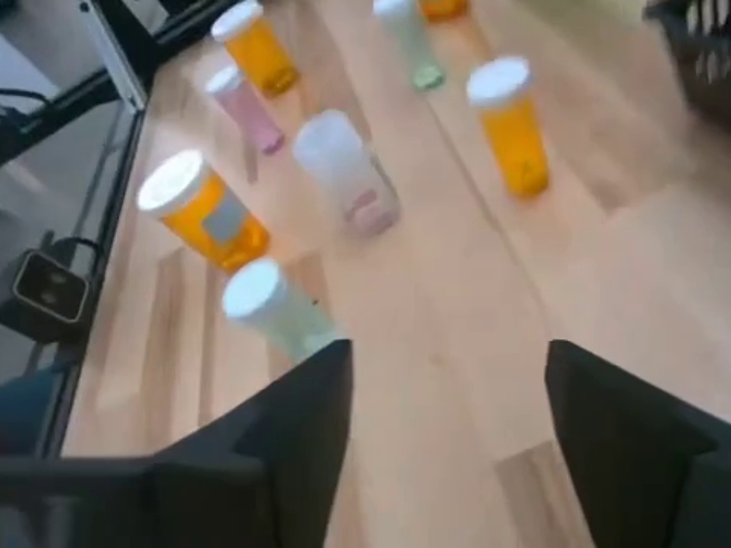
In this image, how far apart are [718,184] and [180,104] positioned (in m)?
0.51

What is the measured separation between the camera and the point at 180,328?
1.016 feet

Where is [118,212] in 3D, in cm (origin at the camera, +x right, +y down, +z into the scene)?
(-21.7, -5.4, 45.0)

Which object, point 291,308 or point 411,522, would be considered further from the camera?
point 291,308

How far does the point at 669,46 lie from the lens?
20.1cm

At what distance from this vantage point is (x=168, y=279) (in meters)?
0.35

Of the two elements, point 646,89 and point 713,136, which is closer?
point 713,136

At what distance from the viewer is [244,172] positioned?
386mm

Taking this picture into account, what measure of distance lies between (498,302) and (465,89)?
0.17 metres

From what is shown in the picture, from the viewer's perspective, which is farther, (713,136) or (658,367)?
(713,136)

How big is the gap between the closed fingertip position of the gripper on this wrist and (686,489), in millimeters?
55

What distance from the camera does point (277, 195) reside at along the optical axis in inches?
13.62

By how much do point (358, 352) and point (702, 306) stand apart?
0.14 m

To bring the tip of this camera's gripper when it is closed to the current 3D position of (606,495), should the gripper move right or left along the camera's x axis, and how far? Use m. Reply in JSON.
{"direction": "right", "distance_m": 0.020}

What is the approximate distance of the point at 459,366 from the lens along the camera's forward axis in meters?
0.20

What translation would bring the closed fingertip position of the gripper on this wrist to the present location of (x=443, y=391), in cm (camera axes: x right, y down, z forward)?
(1.4, 2.9, 9.4)

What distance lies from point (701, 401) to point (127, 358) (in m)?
0.31

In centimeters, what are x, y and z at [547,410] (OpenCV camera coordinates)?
(6.8, 5.1, 17.7)

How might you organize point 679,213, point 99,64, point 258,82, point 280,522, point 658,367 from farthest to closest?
point 99,64 → point 258,82 → point 679,213 → point 658,367 → point 280,522

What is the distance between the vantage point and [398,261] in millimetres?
257

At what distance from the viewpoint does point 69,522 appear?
38 mm

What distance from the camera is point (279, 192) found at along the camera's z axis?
0.35 meters

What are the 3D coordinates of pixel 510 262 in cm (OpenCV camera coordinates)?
(6.8, -0.5, 22.3)

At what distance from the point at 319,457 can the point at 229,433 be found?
0.02m

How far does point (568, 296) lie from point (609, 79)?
140mm

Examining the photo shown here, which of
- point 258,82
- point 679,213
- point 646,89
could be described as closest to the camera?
point 679,213

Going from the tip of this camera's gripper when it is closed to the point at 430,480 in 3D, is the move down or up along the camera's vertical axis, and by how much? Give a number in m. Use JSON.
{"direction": "down", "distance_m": 0.058}
